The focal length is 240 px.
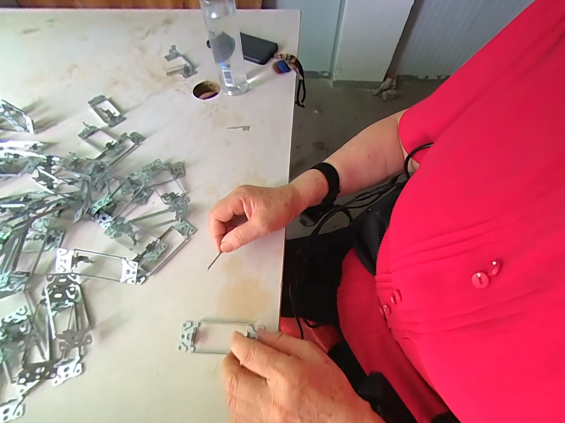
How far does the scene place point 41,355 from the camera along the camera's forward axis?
11.60 inches

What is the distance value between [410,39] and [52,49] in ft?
4.782

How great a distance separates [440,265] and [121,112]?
605 millimetres

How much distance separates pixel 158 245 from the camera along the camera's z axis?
358mm

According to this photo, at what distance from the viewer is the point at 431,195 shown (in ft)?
0.792

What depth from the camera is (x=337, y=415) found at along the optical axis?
22.6cm

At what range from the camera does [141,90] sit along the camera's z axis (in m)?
0.518

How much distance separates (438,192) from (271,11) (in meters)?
0.659

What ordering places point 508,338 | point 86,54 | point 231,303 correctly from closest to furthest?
1. point 508,338
2. point 231,303
3. point 86,54

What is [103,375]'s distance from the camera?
0.291m

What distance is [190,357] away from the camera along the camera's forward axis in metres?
0.295

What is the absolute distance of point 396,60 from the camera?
1317 mm

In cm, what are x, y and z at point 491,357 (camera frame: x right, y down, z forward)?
(14.3, 10.0, 16.4)

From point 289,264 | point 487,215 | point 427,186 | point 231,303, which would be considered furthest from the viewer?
point 289,264

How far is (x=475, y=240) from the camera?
0.628 feet

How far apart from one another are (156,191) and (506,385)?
1.491ft

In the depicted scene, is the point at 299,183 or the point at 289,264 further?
the point at 289,264

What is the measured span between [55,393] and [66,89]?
1.896 ft

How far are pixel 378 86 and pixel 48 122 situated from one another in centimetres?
146.8

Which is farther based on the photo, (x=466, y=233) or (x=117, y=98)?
(x=117, y=98)

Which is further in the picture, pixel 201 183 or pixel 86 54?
pixel 86 54

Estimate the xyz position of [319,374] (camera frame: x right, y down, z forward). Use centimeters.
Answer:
(3.7, 16.2, 23.8)

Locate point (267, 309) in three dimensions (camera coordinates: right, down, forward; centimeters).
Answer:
(-2.0, 13.0, 31.8)
